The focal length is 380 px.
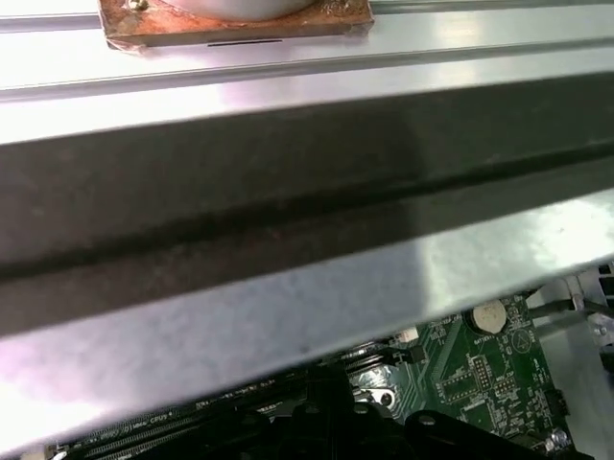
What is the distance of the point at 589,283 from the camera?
236 mm

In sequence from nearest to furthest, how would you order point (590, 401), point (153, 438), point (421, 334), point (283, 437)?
1. point (283, 437)
2. point (153, 438)
3. point (421, 334)
4. point (590, 401)

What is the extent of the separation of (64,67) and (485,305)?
0.813ft

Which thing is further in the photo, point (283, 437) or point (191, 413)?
point (191, 413)

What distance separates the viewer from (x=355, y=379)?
0.564 ft

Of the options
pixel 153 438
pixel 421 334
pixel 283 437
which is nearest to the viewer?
pixel 283 437

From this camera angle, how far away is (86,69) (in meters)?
0.194

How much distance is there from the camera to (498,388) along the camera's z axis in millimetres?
193

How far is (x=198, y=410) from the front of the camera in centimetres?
15.7

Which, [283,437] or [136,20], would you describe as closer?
[283,437]

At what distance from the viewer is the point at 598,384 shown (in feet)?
0.738

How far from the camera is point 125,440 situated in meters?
0.148

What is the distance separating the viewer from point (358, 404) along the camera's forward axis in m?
0.116

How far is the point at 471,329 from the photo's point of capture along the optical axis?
19.6cm

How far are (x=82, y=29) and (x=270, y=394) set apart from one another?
0.676ft

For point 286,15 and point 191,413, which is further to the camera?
point 286,15

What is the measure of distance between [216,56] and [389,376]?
19.3 cm

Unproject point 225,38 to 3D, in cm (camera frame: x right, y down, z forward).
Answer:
(-4.5, -11.1, 21.5)

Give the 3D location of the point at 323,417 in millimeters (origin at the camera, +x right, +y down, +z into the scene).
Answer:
(5, 50, 102)

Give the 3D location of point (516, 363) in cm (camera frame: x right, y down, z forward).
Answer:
(11.2, 6.9, 19.9)

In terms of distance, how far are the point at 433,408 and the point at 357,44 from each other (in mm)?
213

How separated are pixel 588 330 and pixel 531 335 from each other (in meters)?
0.058

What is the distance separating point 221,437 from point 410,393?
0.116 metres
